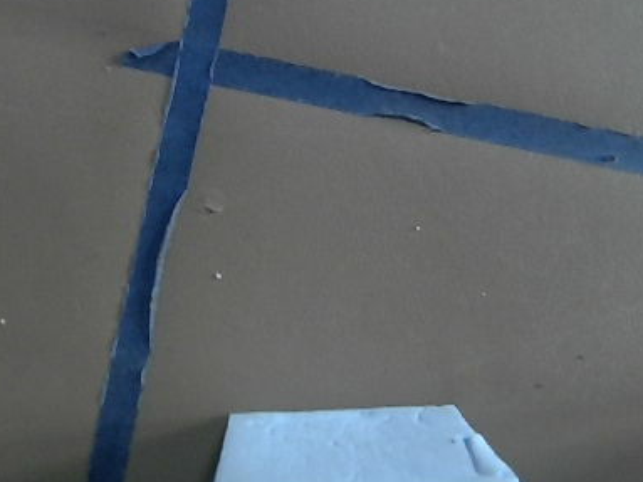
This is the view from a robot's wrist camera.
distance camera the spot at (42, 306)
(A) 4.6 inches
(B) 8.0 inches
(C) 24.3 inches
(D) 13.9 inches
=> B
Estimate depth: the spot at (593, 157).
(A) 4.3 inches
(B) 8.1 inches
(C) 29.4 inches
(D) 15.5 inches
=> B
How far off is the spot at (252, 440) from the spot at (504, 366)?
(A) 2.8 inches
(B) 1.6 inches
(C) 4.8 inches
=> A
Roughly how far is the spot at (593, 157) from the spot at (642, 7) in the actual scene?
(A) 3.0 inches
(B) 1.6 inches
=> B
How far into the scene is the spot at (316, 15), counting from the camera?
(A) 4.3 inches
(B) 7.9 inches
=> B
